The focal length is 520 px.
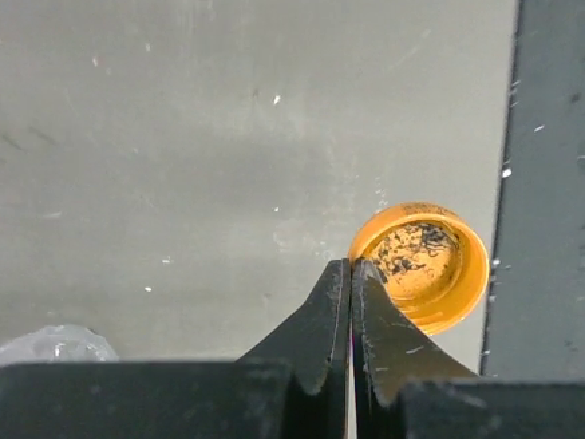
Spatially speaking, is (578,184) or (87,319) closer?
(87,319)

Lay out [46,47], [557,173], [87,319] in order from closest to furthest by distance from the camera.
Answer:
[46,47]
[87,319]
[557,173]

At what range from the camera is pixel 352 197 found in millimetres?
278

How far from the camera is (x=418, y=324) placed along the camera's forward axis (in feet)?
0.496

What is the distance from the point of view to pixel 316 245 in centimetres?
27.8

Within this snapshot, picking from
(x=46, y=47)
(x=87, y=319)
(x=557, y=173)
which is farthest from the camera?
(x=557, y=173)

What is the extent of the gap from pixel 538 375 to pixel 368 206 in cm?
16.1

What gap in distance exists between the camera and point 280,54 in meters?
0.258

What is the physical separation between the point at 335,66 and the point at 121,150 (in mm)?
112

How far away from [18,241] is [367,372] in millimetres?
219

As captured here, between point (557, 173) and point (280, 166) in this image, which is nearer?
point (280, 166)

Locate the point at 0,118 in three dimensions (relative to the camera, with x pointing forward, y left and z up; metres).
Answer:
(0.238, 0.126, 0.044)

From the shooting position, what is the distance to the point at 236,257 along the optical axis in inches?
10.64

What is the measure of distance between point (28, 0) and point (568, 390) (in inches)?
10.31

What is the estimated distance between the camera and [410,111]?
27.7cm

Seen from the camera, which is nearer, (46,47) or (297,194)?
(46,47)

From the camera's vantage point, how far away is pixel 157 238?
0.261m

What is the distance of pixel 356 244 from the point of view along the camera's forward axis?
14.4 cm

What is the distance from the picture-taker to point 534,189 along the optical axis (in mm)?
299

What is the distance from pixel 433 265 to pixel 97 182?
0.167 m

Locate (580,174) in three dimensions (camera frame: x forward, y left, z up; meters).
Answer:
(0.303, -0.176, 0.027)

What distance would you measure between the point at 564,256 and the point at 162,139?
0.799ft

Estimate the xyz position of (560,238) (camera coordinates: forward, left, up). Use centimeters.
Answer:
(30.7, -16.5, -1.2)
